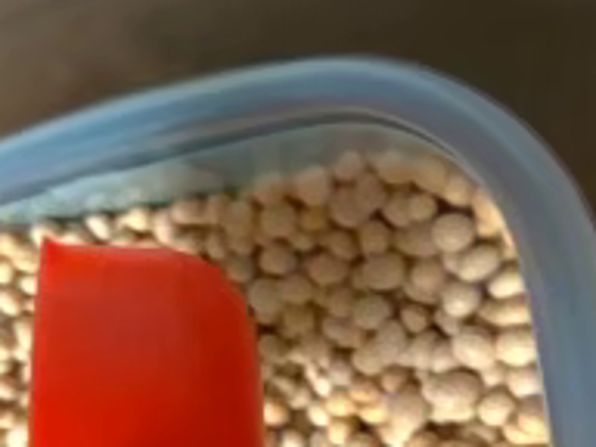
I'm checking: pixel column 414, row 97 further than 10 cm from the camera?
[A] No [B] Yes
[B] Yes
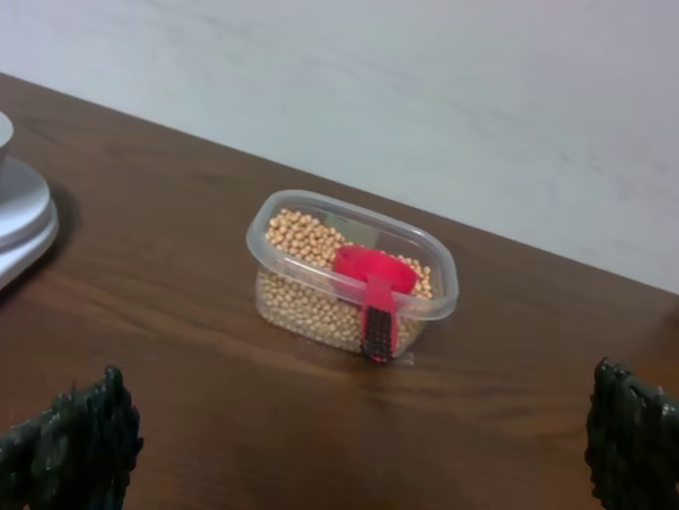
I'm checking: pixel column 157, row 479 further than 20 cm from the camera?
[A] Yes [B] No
[A] Yes
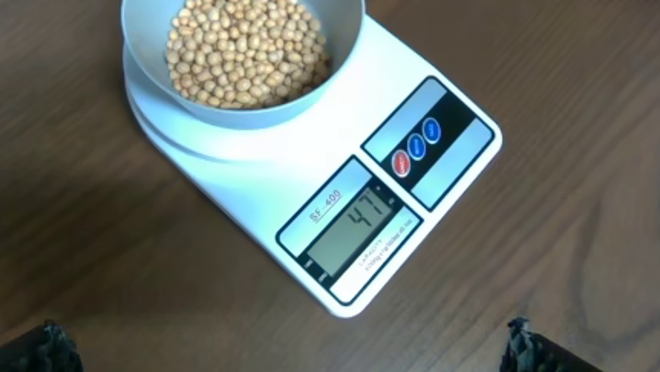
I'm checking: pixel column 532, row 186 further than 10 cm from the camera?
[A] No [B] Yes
[B] Yes
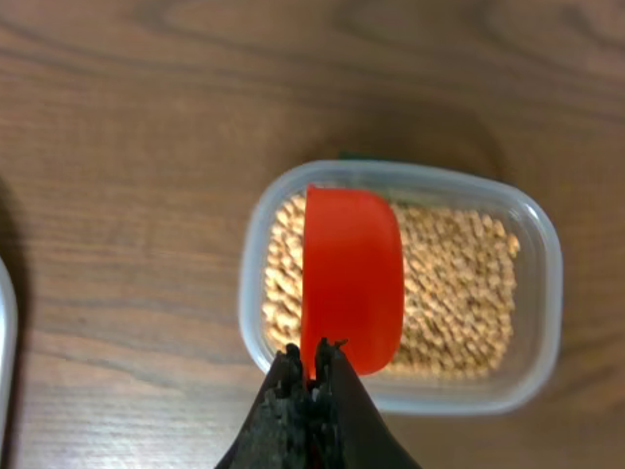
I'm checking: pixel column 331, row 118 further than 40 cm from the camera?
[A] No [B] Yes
[A] No
